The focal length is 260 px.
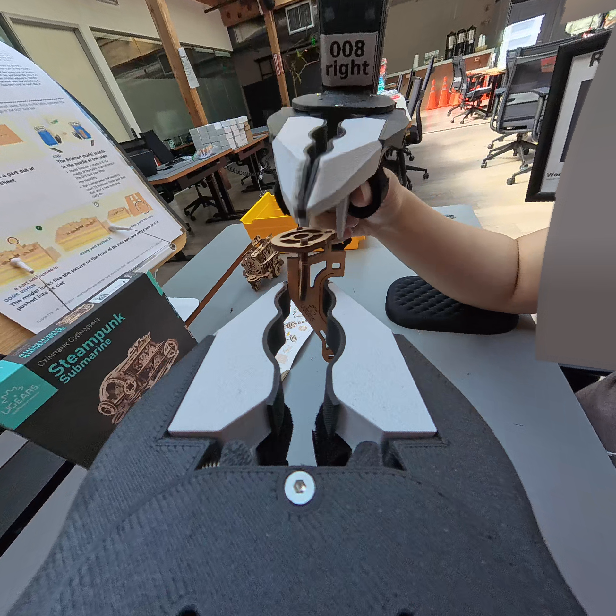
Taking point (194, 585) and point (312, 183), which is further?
point (312, 183)

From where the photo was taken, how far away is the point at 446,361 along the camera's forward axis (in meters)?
0.349

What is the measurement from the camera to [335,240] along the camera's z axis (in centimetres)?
22.6

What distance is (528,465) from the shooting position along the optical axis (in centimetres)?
24.7

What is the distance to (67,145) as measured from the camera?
0.381 metres

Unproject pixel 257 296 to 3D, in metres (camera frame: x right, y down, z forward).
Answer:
(-0.107, -0.024, 0.550)

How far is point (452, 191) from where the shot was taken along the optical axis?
269.0cm

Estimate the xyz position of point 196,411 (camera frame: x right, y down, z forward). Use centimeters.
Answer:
(-3.0, 2.8, 6.9)

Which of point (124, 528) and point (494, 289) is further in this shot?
point (494, 289)

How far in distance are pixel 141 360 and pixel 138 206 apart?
11.25 inches

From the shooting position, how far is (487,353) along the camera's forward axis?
0.348 m

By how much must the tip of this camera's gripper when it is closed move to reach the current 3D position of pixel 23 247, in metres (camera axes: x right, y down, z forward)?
(-0.352, -0.061, 0.168)

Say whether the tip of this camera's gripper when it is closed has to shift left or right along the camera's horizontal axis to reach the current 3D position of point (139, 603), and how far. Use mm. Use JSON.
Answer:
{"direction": "left", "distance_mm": 24}

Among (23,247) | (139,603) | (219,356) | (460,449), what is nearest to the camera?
(139,603)

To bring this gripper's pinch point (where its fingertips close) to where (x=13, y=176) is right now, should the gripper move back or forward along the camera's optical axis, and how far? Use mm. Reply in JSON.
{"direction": "forward", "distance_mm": 173}

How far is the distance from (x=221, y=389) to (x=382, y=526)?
0.050 m

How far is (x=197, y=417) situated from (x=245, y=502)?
0.089ft

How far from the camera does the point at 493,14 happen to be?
485.8 cm

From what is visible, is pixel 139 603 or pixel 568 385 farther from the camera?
pixel 568 385

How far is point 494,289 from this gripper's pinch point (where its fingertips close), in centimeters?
30.1

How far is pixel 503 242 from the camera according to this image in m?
0.323

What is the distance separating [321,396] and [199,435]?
296mm

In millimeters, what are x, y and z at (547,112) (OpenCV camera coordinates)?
(527, -431, 568)

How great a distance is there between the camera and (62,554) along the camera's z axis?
0.045 meters

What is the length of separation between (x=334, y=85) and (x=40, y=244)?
400 mm

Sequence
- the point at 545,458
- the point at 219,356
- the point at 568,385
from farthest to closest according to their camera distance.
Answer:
the point at 568,385 → the point at 545,458 → the point at 219,356

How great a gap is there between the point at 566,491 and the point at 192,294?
0.654 m
